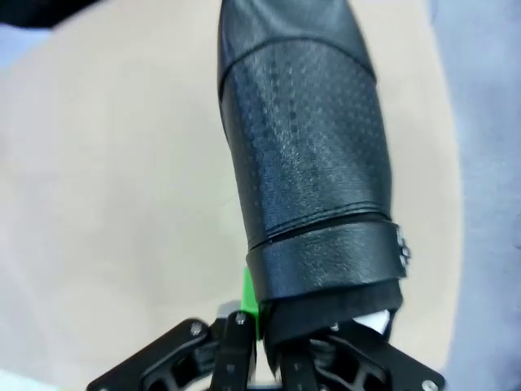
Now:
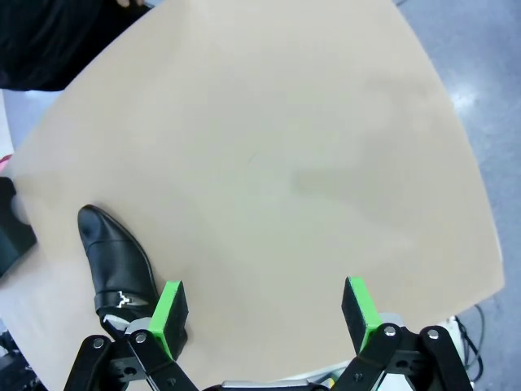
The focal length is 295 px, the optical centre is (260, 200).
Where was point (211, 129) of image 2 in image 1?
[191, 146]
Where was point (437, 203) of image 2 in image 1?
[411, 287]
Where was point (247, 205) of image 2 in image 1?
[212, 243]
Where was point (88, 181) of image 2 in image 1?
[35, 158]
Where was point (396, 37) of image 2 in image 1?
[433, 106]
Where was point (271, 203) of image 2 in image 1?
[240, 248]
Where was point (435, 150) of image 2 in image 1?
[428, 236]
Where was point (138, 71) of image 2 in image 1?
[123, 44]
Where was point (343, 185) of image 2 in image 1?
hidden
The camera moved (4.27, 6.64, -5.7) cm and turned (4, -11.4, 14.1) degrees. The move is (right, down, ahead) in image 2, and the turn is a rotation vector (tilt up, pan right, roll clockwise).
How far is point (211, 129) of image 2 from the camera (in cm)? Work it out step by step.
In image 1: (191, 146)
Lens distortion: small
Without the rotation = (191, 146) rotated by (-4, 11.4, -14.1) degrees = (243, 179)
Disparity in y = 179 - 129 = 50 px
Pixels from centre = 179 - 200 = -21 px
Depth = (focal length * move down - pixels from centre * move ahead) / disparity = (295 * 6.64 - (-21) * (-5.7)) / 50 = (1958.8 - 119.7) / 50 = 1839.1 / 50 = 36.8 cm
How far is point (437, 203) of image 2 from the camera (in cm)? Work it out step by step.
In image 1: (411, 287)
Lens distortion: too large to triangulate
Depth ≈ 32.2 cm
